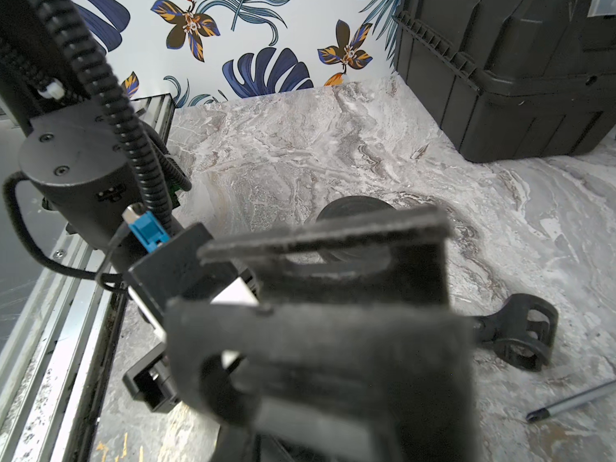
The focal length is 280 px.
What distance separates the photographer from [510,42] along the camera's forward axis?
0.322 meters

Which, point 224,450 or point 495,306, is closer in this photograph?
point 224,450

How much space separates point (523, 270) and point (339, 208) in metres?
0.203

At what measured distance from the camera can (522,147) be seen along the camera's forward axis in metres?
0.405

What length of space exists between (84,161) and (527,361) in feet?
1.111

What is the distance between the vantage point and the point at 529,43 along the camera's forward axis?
12.21 inches

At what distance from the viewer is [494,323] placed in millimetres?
238

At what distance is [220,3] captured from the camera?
0.544m

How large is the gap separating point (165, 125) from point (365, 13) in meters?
0.493

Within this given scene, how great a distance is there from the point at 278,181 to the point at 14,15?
0.985 feet

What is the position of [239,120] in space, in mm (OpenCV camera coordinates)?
(-137, -204, 541)

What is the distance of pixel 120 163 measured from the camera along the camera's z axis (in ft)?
0.447

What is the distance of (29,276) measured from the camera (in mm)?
299

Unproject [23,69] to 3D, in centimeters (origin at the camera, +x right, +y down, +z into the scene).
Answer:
(-15.3, -8.1, 14.1)

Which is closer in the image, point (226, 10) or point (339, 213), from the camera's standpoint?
point (339, 213)

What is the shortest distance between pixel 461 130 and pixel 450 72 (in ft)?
0.281

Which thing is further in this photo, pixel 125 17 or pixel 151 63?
pixel 151 63

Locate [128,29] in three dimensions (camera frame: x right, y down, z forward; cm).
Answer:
(-35.6, -37.2, 52.7)

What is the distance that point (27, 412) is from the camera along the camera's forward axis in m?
0.219

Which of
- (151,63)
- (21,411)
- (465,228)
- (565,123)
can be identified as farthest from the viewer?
(151,63)

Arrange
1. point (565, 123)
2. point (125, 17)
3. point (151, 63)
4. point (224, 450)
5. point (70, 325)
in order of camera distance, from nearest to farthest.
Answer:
point (224, 450) < point (70, 325) < point (565, 123) < point (125, 17) < point (151, 63)

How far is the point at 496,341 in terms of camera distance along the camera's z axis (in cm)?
23.2

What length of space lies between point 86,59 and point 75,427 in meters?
0.263
